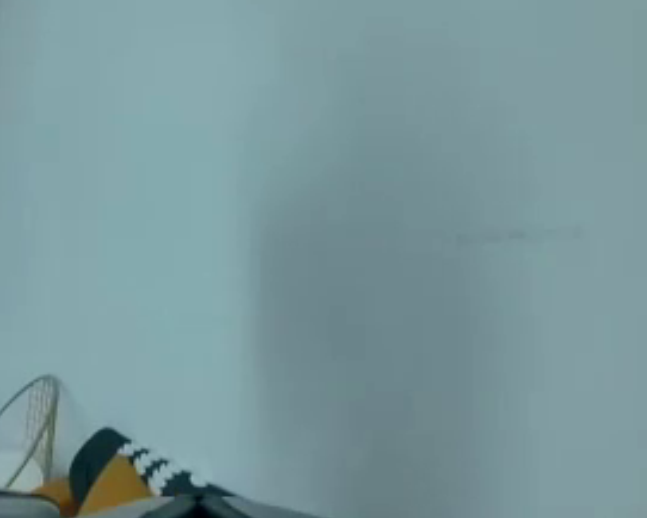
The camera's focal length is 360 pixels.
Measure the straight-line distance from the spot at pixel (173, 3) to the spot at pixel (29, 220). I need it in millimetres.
699mm
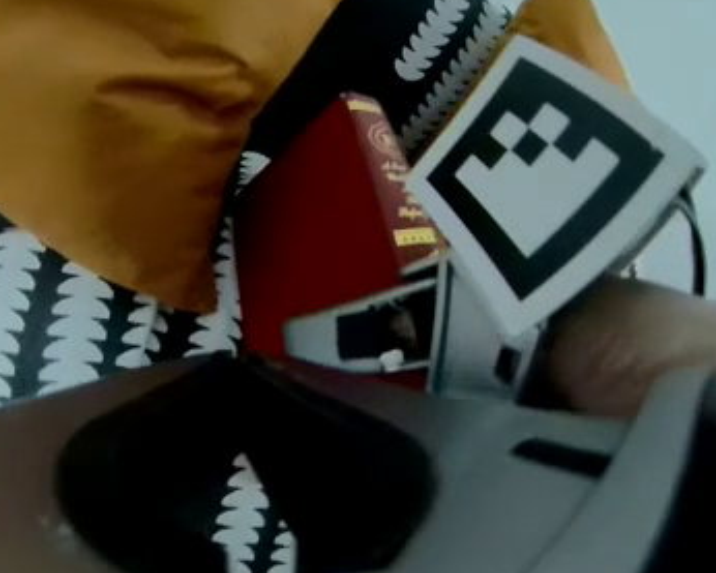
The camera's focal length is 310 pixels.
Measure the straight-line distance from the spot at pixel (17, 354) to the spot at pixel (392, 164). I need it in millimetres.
296mm
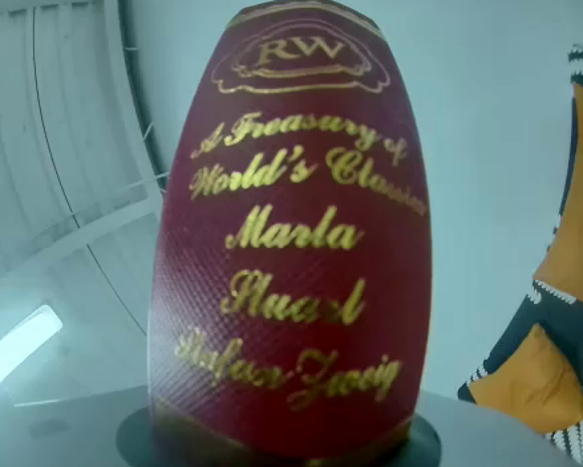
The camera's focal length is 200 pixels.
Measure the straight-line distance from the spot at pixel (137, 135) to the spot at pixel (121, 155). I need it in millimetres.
207mm
